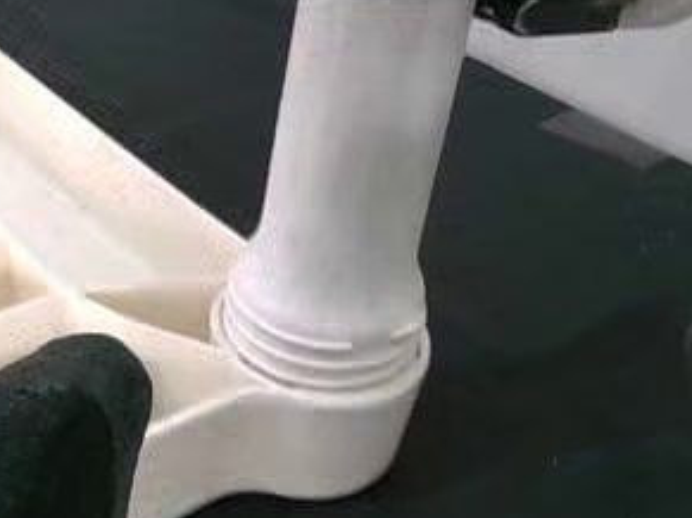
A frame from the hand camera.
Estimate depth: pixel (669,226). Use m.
0.420 m.
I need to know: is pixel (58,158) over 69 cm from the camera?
Nope.
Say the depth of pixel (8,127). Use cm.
37.0 cm.
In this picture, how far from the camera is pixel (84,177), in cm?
33.6 cm.
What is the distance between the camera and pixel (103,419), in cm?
8.6 cm.
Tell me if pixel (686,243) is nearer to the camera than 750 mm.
Yep.
